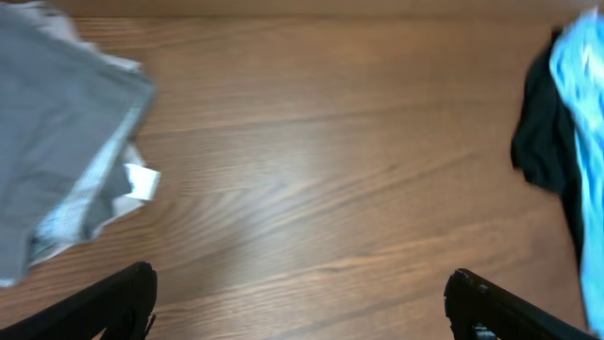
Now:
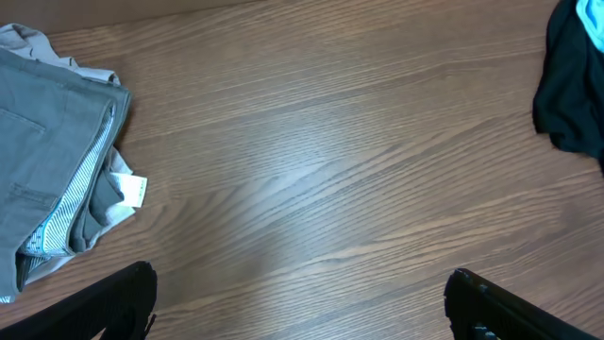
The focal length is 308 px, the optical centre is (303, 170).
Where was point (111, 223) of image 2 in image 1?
[117, 214]
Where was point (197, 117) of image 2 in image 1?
[212, 118]
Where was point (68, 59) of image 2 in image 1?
[90, 44]
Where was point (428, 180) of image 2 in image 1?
[420, 202]
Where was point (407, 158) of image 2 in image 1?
[403, 179]
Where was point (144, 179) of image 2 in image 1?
[157, 173]
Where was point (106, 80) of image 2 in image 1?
[129, 70]
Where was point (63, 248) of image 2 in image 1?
[73, 235]
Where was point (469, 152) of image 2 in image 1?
[457, 179]
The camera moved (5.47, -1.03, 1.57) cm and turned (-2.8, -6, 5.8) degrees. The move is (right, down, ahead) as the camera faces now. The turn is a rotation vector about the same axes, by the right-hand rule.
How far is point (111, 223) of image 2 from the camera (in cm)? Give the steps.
Same point in image 1: (117, 214)
Lens distortion: small
Corrected for the turn = (117, 214) rotated by (2.8, 6, -5.8) degrees = (164, 213)
Shift in x = 164 − 111 = 53 px
Pixels from centre = 164 − 303 = -139 px
Depth = (focal length × move right − pixels from centre × move ahead) ÷ shift = (308 × 5.47 − (-139) × 1.57) ÷ 53 = (1684.76 − (-218.23)) ÷ 53 = 1902.99 ÷ 53 = 35.9 cm
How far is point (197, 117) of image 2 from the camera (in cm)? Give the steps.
Same point in image 1: (212, 118)
Lens distortion: small
Corrected for the turn = (212, 118) rotated by (2.8, 6, -5.8) degrees = (240, 112)
Shift in x = 240 − 197 = 43 px
Pixels from centre = 240 − 303 = -63 px
Depth = (focal length × move right − pixels from centre × move ahead) ÷ shift = (308 × 5.47 − (-63) × 1.57) ÷ 43 = (1684.76 − (-98.91)) ÷ 43 = 1783.67 ÷ 43 = 41.5 cm
